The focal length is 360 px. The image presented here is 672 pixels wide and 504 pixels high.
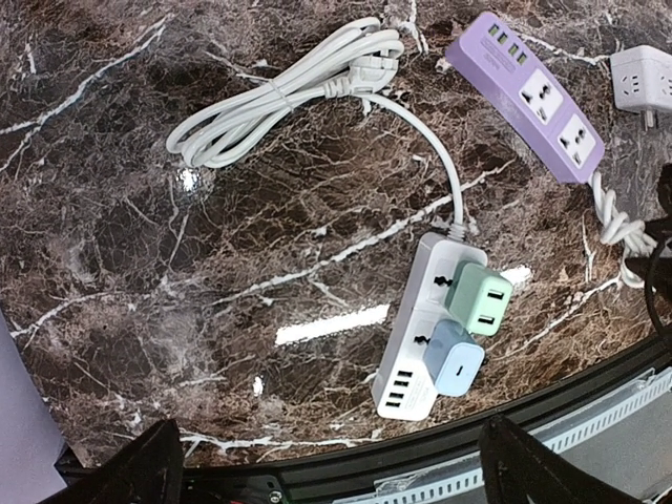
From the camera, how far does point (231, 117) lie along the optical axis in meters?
0.22

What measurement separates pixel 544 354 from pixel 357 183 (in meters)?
0.26

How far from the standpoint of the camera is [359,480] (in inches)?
13.24

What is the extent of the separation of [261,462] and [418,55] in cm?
40.7

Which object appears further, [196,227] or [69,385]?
[69,385]

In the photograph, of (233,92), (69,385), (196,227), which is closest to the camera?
(233,92)

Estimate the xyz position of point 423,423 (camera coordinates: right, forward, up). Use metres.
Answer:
(0.096, 0.324, -0.170)

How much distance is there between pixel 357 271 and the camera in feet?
0.94

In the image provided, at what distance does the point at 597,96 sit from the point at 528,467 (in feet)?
1.17

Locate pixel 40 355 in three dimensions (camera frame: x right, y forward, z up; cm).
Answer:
(-31.1, 29.4, -11.1)

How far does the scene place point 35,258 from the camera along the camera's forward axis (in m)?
0.27

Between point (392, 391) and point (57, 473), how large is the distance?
1.527ft

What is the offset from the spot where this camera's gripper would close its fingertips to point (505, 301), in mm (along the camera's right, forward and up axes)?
(115, 125, 22)

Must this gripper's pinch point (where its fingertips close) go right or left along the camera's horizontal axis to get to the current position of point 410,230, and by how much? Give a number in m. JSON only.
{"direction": "right", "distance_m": 0.063}

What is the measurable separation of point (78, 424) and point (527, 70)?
0.56 meters

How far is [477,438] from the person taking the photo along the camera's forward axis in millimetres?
333

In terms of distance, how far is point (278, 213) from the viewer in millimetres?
274

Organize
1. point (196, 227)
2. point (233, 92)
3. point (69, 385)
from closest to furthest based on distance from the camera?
point (233, 92), point (196, 227), point (69, 385)

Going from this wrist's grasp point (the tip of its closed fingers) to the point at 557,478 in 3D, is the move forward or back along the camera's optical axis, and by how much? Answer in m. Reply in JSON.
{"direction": "back", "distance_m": 0.037}

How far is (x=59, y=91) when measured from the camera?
24.0 cm

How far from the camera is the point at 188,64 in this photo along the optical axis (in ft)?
0.80

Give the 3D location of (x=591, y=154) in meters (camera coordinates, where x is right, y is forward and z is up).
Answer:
(0.221, 0.238, 0.082)

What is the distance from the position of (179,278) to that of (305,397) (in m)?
0.15

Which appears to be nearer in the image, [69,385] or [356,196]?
[356,196]

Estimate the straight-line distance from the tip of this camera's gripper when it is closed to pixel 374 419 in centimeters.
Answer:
25.4

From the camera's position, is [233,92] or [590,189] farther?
[590,189]

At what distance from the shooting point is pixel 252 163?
265 mm
